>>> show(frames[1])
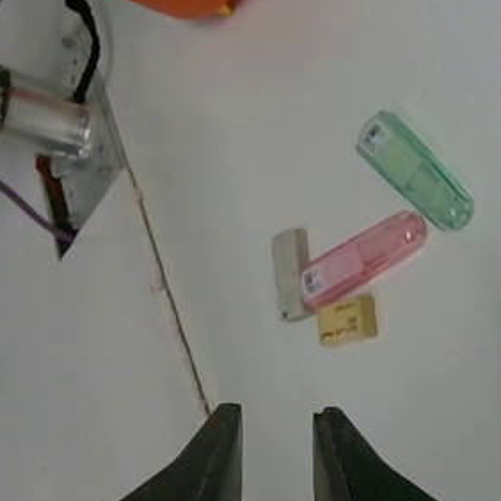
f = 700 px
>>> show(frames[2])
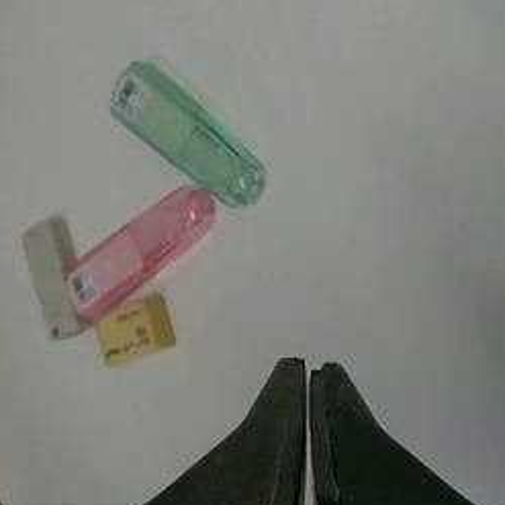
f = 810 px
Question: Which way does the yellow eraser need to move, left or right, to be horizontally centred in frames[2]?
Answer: Right

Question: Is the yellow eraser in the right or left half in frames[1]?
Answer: Right

